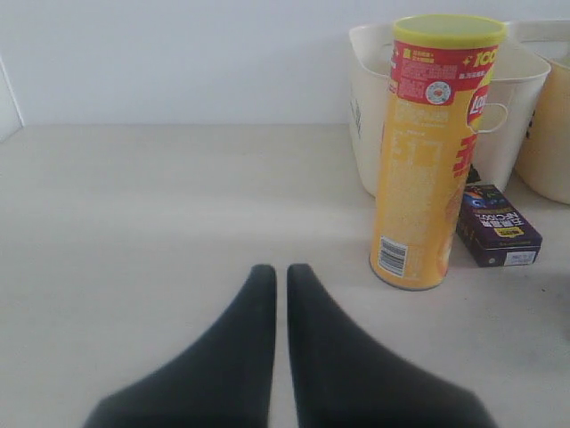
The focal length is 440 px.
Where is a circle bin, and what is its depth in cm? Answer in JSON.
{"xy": [543, 164], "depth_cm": 46.3}
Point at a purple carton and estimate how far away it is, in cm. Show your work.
Pixel: (500, 238)
Opposite edges: (470, 252), (515, 209)
Span in pixels = sqrt((515 - 470)**2 + (252 - 209)**2) = 62 px
True span ~ 5.7 cm
Distance = focal length * true span / span in pixels = 440 * 5.7 / 62 = 40.5 cm
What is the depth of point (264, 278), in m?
0.106
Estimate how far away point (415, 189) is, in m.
0.320
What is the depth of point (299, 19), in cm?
59.6
